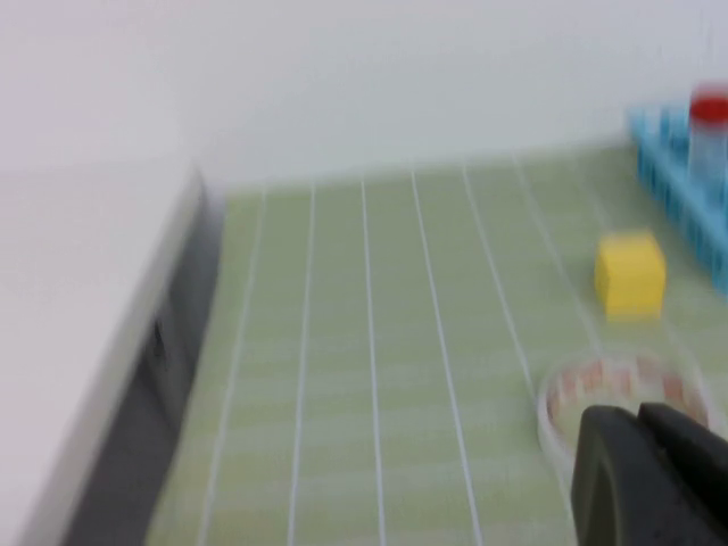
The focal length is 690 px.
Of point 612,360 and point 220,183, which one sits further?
point 220,183

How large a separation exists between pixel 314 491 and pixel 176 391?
1.224 ft

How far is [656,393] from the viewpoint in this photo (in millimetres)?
416

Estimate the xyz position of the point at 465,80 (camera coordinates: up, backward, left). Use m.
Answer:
(0.189, -0.656, -0.094)

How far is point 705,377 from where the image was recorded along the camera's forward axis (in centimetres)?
42.7

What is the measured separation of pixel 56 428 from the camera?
1.320 feet

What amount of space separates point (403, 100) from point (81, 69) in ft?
1.000

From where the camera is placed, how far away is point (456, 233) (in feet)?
1.979

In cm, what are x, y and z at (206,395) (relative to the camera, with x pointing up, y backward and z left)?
(-7.9, -47.6, 11.0)

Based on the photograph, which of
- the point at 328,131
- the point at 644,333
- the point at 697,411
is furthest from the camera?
the point at 328,131

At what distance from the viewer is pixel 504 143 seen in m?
0.691

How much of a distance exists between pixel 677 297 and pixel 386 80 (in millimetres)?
329

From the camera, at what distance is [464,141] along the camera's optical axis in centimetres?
69.1

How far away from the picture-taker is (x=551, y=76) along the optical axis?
2.139 ft

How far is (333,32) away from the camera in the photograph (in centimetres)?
63.3

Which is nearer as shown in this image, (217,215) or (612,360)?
(612,360)

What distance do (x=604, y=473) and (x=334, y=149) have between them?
0.625 meters
